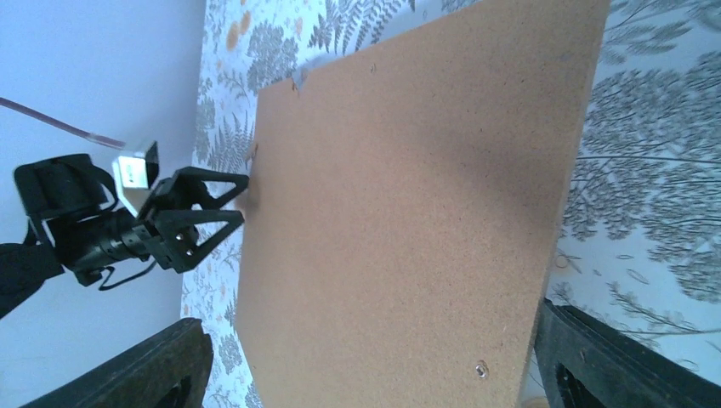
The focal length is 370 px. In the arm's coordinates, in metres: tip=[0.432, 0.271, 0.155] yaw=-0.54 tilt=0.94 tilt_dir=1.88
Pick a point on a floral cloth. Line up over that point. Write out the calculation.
Floral cloth: at (637, 271)
Going straight down, the gripper lands at: (498, 308)
Error right in the picture ≈ 0.032 m
Error up in the picture ≈ 0.012 m
Picture right, in the arm's axes = (cos(yaw), sin(yaw)) = (cos(-0.54), sin(-0.54)) = (0.858, -0.514)
Picture up, in the arm's axes = (-sin(yaw), cos(yaw)) = (0.514, 0.858)
Move = error right * picture right + error up * picture up = 0.032 * (0.858, -0.514) + 0.012 * (0.514, 0.858) = (0.034, -0.006) m
Goal = tip + move = (0.432, 0.271) + (0.034, -0.006) = (0.466, 0.265) m
Distance to move = sqrt(0.034^2 + (-0.006)^2) = 0.035 m
Lined up before moving (within 0.02 m)? 0.035 >= 0.02, so no
